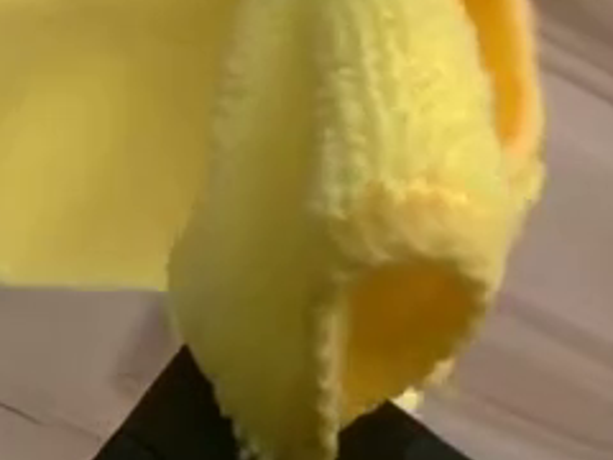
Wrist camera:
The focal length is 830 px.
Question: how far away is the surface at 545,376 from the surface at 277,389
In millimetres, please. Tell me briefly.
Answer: About 161 millimeters.

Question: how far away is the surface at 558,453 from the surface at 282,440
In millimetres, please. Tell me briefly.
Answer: About 177 millimeters.

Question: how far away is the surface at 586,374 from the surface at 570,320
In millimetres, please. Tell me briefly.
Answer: About 17 millimeters.

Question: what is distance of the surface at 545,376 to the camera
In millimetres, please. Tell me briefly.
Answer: Roughly 225 millimeters.

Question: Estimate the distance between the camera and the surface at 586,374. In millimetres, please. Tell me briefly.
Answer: The surface at 586,374 sits about 224 millimeters away.

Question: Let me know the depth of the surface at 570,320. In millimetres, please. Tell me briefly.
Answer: It's roughly 217 millimeters from the lens.

